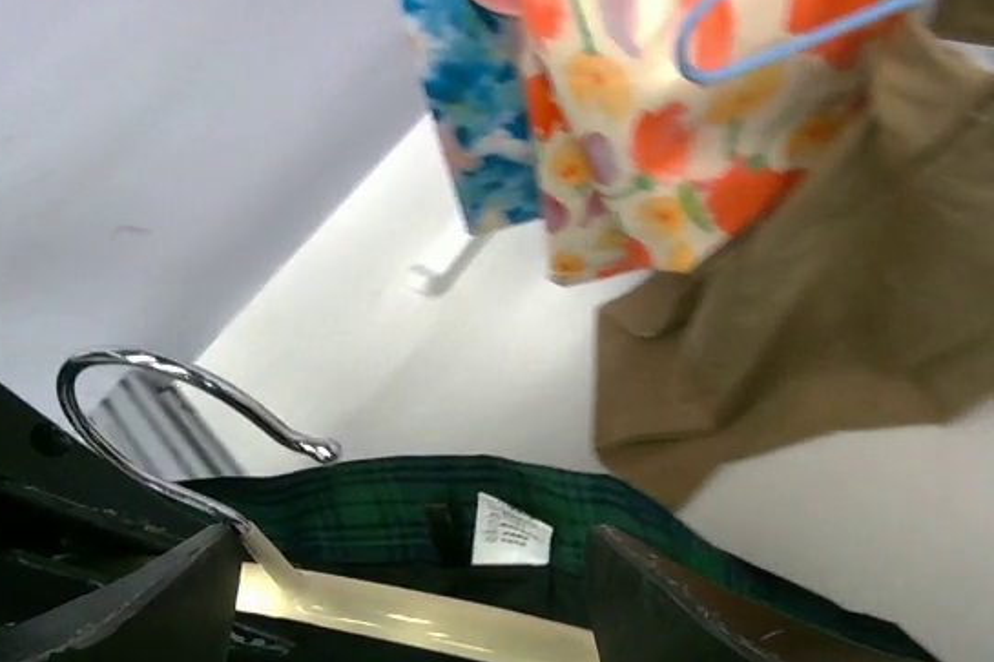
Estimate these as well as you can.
Tell me if the tool tip is pointed at the blue floral garment @ <469, 46> with no more than 0.04 meters of miss.

yes

Looking at the image, does the brown garment @ <841, 316> sit to the right of the end effector?

yes

Would moving the gripper 0.3 meters in its pointing direction leave it still before the blue floral garment @ <469, 46>?

no

how much further does the gripper need to advance to be level with the brown garment @ <841, 316>
[metres] Reply in plain English.

Moving straight along its axis, the tool tip reaches the level of the brown garment @ <841, 316> after 0.201 meters.

